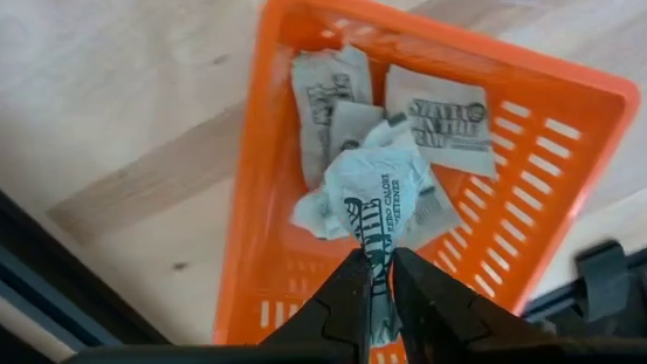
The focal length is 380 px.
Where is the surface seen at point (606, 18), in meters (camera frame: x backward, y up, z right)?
(-0.152, 0.068, 0.118)

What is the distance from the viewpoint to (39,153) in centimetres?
15.0

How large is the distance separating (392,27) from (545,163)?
81 mm

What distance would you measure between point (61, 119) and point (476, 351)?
158 millimetres

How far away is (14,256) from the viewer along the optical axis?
146 millimetres

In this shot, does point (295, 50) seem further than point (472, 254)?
No

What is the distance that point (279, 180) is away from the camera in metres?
0.166

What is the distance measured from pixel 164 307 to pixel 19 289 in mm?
58

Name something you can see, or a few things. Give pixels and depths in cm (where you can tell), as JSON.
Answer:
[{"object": "orange basket", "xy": [551, 144], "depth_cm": 13.0}, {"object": "crumpled white sachet", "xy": [370, 196]}]

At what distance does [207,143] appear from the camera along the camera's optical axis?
156 millimetres

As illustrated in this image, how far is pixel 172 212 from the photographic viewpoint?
6.58 inches

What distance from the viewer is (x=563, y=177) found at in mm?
125

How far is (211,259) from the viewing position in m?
0.180

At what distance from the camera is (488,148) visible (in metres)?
0.152

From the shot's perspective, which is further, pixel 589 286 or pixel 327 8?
pixel 589 286

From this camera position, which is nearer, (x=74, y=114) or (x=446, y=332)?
(x=446, y=332)

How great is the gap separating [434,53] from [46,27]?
0.128 metres

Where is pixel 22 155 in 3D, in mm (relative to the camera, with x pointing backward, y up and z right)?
(-149, 10, -114)
